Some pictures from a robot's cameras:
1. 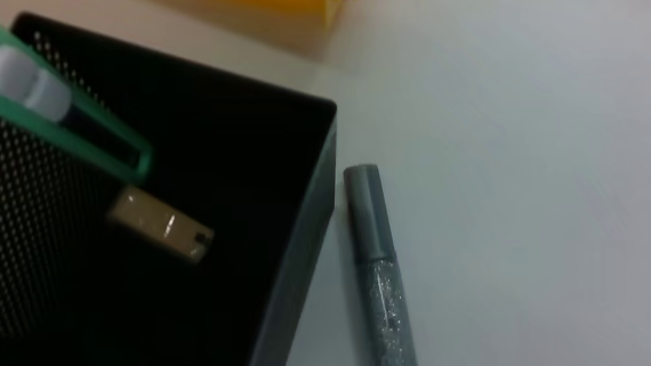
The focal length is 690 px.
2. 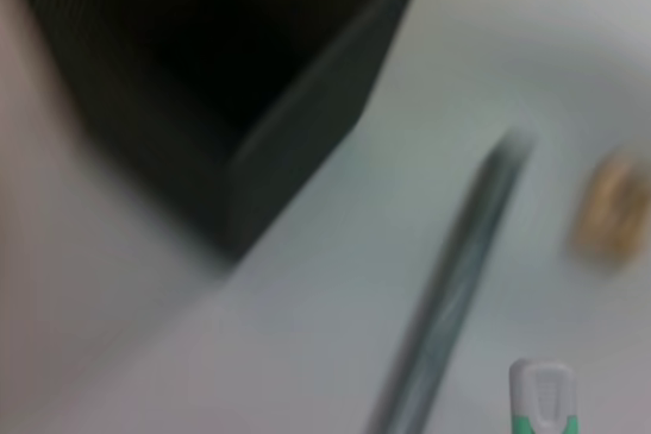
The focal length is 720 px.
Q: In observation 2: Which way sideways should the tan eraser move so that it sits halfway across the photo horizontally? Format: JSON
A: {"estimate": "left"}
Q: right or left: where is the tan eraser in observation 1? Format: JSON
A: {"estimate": "left"}
